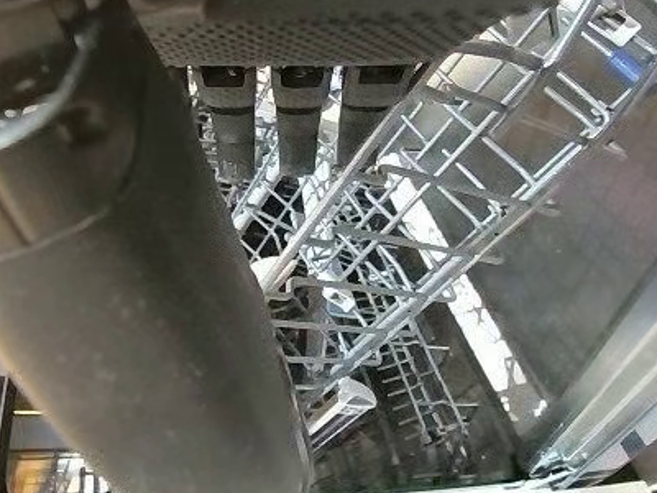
For the log: distance between point (55, 424) and point (166, 400)?
Options: 1.6 centimetres | 3.1 centimetres
=> 1.6 centimetres
what depth is point (99, 375) at
Options: 16.8 centimetres | 5.9 centimetres | 10.0 centimetres
=> 5.9 centimetres
what is distance of point (135, 322) to the camera
Options: 8.3 centimetres | 4.0 centimetres | 5.8 centimetres
=> 5.8 centimetres
What's the distance from my viewpoint to point (166, 400)?
Options: 2.6 centimetres | 6.5 centimetres | 4.1 centimetres
=> 6.5 centimetres
Give the depth of point (55, 424) relative to the camera.
Options: 6.4 centimetres | 2.9 centimetres
=> 6.4 centimetres
Estimate depth: point (232, 30).
Options: 11.2 centimetres | 7.4 centimetres
=> 7.4 centimetres
Depth to point (212, 444), please.
Options: 4.8 centimetres | 7.2 centimetres | 3.3 centimetres
=> 7.2 centimetres
